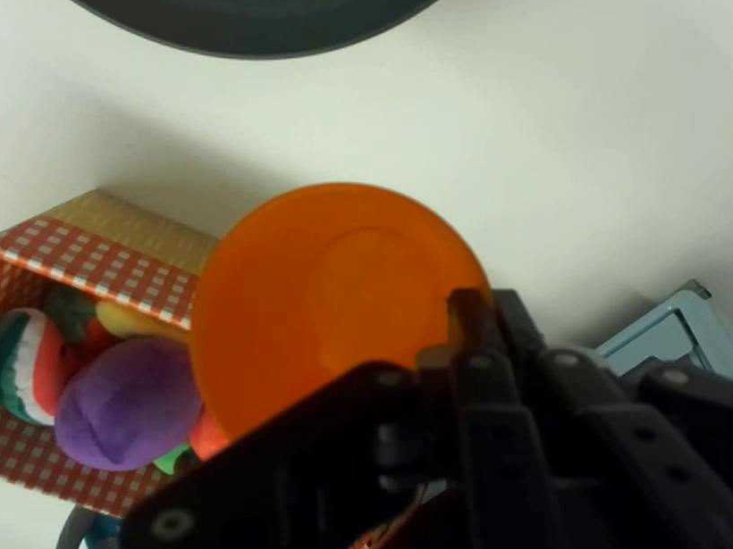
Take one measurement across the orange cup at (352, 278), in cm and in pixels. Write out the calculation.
Real size ~ 7.9 cm
Edges: (189, 344), (459, 236)
Size in the image = sqrt((459 - 189)**2 + (344 - 236)**2) = 291 px
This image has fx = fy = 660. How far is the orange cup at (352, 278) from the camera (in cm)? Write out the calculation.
Distance from the camera = focal length * real size / size in the image = 660 * 7.9 / 291 = 17.9 cm
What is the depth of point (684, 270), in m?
0.40
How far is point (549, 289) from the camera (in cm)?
41.8
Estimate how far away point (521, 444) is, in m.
0.10
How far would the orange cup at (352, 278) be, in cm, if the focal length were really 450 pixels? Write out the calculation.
Distance from the camera = focal length * real size / size in the image = 450 * 7.9 / 291 = 12.2 cm
